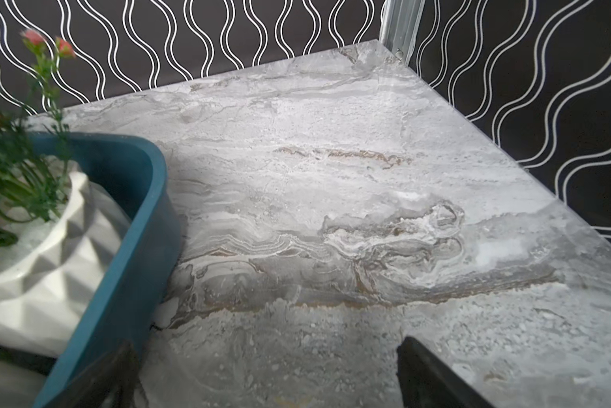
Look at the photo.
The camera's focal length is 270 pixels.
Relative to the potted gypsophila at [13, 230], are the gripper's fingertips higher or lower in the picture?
lower
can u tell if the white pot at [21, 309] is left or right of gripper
left
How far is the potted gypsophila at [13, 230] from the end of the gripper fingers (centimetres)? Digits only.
14.9
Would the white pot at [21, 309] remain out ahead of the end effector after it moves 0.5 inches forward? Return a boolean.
true
